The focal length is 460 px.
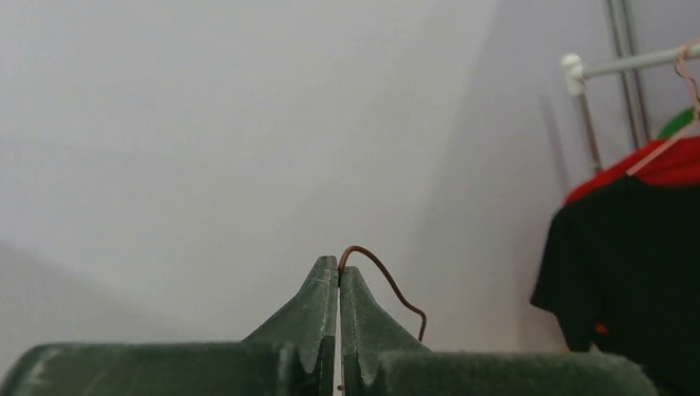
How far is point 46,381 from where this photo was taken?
0.032 meters

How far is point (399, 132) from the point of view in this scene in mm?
726

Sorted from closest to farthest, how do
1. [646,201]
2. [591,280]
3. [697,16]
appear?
[646,201], [591,280], [697,16]

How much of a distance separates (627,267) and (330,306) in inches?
28.89

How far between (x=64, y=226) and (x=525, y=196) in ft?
2.412

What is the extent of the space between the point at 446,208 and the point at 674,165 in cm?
33.0

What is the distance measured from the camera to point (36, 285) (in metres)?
0.559

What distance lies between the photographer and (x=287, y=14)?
0.636m

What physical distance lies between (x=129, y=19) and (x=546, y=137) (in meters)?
0.696

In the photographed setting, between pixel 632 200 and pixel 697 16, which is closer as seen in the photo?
pixel 632 200

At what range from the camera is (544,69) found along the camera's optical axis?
81.5 centimetres

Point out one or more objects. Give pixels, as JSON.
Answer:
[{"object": "cable", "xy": [389, 278]}]

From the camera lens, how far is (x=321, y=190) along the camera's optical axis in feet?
2.263

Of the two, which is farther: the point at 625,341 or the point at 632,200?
the point at 625,341

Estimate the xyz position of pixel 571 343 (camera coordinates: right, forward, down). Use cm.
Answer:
(37.1, 75.6, 24.4)

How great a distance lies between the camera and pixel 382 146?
718 millimetres

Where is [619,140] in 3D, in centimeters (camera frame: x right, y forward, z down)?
(52.3, 89.3, -11.0)

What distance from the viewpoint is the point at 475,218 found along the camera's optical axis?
80.5 cm
